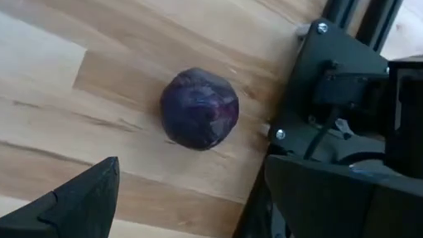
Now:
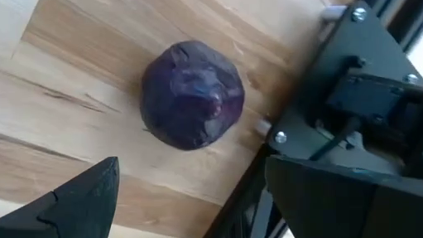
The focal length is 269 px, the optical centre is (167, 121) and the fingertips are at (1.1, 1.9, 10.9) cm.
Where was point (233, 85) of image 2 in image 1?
[227, 95]
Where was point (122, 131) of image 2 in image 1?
[151, 145]
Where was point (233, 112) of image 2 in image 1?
[232, 114]
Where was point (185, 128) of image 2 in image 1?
[196, 130]
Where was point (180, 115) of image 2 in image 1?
[191, 121]
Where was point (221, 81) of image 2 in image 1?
[217, 92]
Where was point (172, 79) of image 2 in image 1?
[180, 96]
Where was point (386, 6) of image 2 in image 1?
[346, 18]
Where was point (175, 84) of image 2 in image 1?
[184, 99]
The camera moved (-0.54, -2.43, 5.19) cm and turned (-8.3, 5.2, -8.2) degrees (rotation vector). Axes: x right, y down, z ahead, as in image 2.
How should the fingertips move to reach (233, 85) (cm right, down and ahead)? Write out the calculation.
In image 1: (227, 95)
Lens distortion: small
Without the rotation = (227, 95) rotated by (8.3, -5.2, 8.2) degrees = (209, 63)
Parallax in x = 209 - 233 = -24 px
Pixels from centre = 209 - 167 = 42 px
Depth = (focal length × move right - pixels from centre × move ahead) / parallax = (269 × (-0.54) - 42 × 5.19) / (-24) = (-145.26 - 217.98) / (-24) = -363.24 / (-24) = 15.1 cm
Right of the camera = (x - centre x) × depth / focal length = (233 - 167) × 15.1 / 269 = 3.7 cm
Down from the camera = (y - centre y) × depth / focal length = (85 - 121) × 15.1 / 269 = -2.0 cm
From the fingertips = (right, down, depth) - fingertips = (3.7, -2.0, 15.1) - (1.1, 1.9, 10.9) = (2.6, -3.9, 4.2) cm
Would closing now pinch that exact spot? no
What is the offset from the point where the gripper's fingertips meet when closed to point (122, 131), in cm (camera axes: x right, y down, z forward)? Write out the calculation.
In image 1: (151, 145)
Lens distortion: small
Without the rotation = (151, 145) rotated by (8.3, -5.2, 8.2) degrees = (126, 102)
Parallax in y = 102 - 131 = -29 px
Pixels from centre = 102 - 121 = -19 px
Depth = (focal length × move down - pixels from centre × move ahead) / parallax = (269 × (-2.43) - (-19) × 5.19) / (-29) = (-653.67 - (-98.61)) / (-29) = -555.06 / (-29) = 19.1 cm
Right of the camera = (x - centre x) × depth / focal length = (122 - 167) × 19.1 / 269 = -3.2 cm
Down from the camera = (y - centre y) × depth / focal length = (131 - 121) × 19.1 / 269 = 0.7 cm
From the fingertips = (right, down, depth) - fingertips = (-3.2, 0.7, 19.1) - (1.1, 1.9, 10.9) = (-4.3, -1.2, 8.2) cm
Would closing now pinch that exact spot? no
